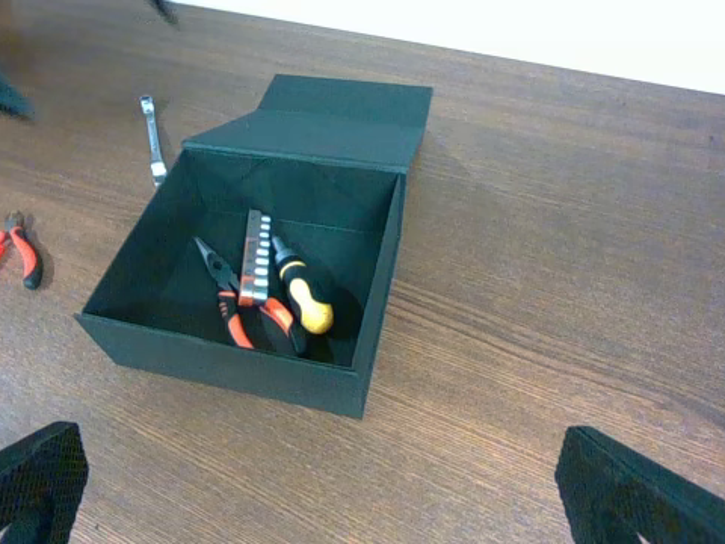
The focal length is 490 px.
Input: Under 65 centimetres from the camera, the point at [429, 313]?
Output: yes
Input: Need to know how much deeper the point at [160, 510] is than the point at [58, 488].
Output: That's about 24.1 centimetres.
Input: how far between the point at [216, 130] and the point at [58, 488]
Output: I get 42.2 centimetres.
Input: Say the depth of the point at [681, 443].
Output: Looks like 35.6 centimetres.
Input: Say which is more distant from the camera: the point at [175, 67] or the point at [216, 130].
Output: I'd go with the point at [175, 67].
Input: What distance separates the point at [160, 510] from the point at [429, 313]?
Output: Around 25.0 centimetres, point to point.
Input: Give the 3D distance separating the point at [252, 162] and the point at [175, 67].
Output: Roughly 33.3 centimetres.
